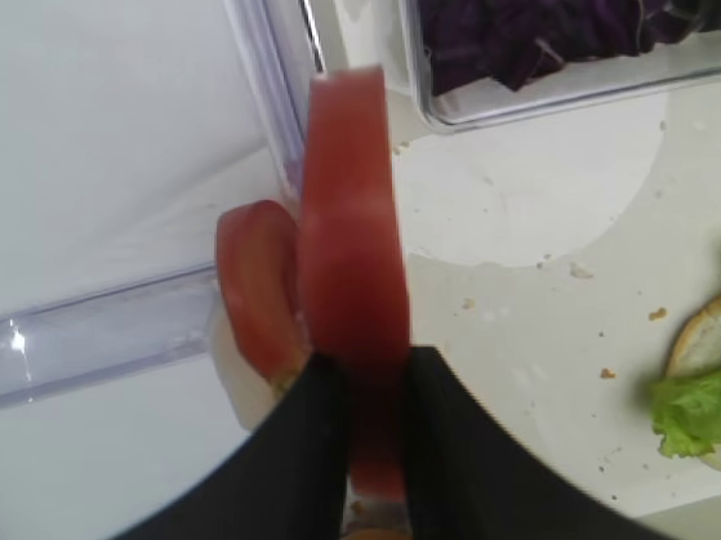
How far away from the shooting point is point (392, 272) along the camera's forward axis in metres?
0.10

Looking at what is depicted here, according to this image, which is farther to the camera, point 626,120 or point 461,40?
point 626,120

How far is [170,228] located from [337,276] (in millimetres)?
140

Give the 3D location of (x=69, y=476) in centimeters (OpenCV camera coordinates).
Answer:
(-11.6, 8.2, 26.0)

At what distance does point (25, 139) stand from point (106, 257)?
0.05 m

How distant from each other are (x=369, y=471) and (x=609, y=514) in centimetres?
5.9

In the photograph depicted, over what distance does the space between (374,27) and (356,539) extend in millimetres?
191

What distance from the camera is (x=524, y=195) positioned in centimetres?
22.6

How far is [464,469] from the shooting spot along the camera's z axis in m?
0.08

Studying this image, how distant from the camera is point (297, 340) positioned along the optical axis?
184mm

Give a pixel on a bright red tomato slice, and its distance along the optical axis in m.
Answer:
(354, 226), 0.097 m

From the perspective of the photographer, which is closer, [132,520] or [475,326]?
[475,326]

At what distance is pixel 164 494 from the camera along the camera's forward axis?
0.27 meters

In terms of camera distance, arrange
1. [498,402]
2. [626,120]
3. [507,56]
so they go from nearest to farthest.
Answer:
[507,56]
[626,120]
[498,402]

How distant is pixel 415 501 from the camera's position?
4.00 inches

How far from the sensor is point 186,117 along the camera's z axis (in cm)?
20.9

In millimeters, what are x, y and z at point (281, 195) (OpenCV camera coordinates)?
(-28, -26, 221)

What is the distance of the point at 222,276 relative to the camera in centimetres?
16.7
